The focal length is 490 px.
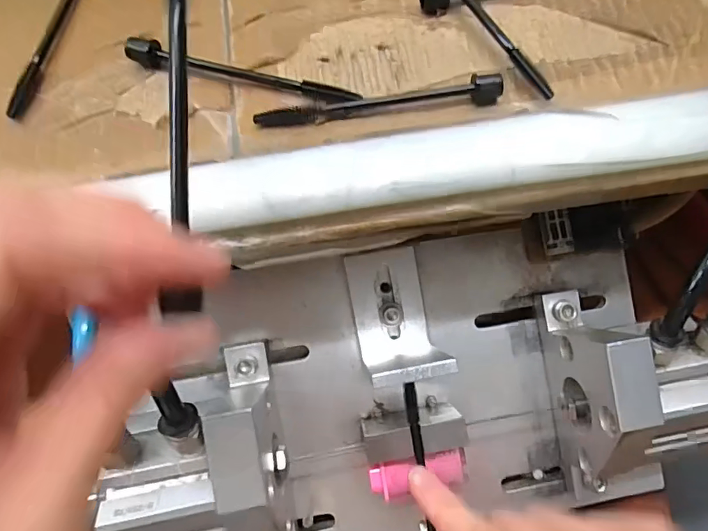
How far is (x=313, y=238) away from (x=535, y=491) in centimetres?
19.1

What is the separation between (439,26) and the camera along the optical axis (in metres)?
0.213

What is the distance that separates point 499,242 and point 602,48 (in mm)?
105

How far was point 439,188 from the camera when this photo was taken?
0.580 feet

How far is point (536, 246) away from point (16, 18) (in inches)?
10.79

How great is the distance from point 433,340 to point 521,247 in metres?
0.072

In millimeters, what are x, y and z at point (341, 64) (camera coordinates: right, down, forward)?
(-5, -87, 210)

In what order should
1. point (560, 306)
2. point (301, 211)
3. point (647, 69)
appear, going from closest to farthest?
point (301, 211) < point (647, 69) < point (560, 306)

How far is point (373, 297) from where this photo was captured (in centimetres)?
25.6

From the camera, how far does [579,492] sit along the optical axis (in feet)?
0.815

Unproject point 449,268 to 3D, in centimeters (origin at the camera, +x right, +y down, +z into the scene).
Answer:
(5.3, 0.2, 26.5)

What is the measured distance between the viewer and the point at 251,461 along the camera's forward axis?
190 mm

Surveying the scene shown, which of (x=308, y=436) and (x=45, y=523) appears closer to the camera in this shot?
(x=45, y=523)

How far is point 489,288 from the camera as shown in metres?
0.265

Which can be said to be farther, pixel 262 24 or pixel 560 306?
pixel 560 306

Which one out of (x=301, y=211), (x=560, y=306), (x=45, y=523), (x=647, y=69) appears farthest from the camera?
(x=560, y=306)

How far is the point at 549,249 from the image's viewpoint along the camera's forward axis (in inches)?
9.78

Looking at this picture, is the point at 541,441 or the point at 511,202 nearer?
the point at 511,202

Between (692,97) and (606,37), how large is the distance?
0.150ft

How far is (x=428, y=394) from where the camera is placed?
0.262 metres

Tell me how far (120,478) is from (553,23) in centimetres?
26.2

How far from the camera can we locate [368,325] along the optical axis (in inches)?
10.06

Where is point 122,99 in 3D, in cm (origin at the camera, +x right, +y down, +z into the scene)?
(-9.6, -6.9, 20.7)
